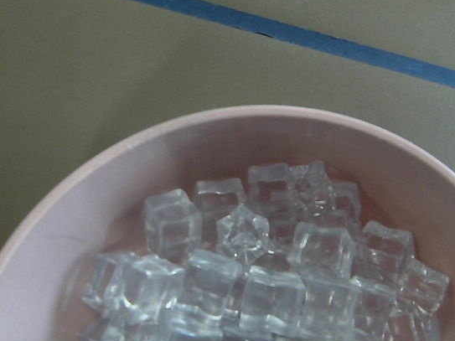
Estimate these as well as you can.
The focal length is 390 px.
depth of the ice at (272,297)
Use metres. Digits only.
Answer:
0.168
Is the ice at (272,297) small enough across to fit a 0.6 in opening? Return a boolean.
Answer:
false
